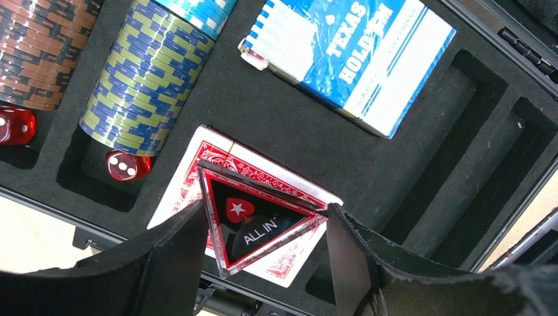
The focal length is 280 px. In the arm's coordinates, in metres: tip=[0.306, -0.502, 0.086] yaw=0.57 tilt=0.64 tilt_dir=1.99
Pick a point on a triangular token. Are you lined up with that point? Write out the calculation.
Triangular token: at (258, 217)
Going straight down, the gripper lands at: (268, 206)
Offset right in the picture ≈ -0.005 m
Offset up in the picture ≈ -0.006 m
Picture right, in the arm's axes = (cos(yaw), sin(yaw)) = (cos(0.57), sin(0.57)) = (0.842, 0.540)
Picture up, in the arm's axes = (-sin(yaw), cos(yaw)) = (-0.540, 0.842)
Move = offset right × picture right + offset up × picture up = -0.005 × (0.842, 0.540) + (-0.006) × (-0.540, 0.842) = (-0.001, -0.008) m
Goal = tip + move = (0.306, -0.502) + (-0.001, -0.008) = (0.305, -0.510) m
Distance to move = √((-0.001)² + (-0.008)²) = 0.008 m
Lined up (within 0.02 m)? 0.008 < 0.02, so yes
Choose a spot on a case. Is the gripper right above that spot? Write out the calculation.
Case: at (436, 184)
Going straight down, the gripper lands at: (268, 206)
Offset right in the picture ≈ 0.110 m
Offset up in the picture ≈ 0.002 m
Picture right, in the arm's axes = (cos(yaw), sin(yaw)) = (cos(0.57), sin(0.57)) = (0.842, 0.540)
Picture up, in the arm's axes = (-sin(yaw), cos(yaw)) = (-0.540, 0.842)
Move = offset right × picture right + offset up × picture up = 0.110 × (0.842, 0.540) + 0.002 × (-0.540, 0.842) = (0.092, 0.061) m
Goal = tip + move = (0.306, -0.502) + (0.092, 0.061) = (0.398, -0.441) m
Distance to move = √(0.092² + 0.061²) = 0.110 m
Lined up (within 0.02 m)? 0.110 ≥ 0.02, so no
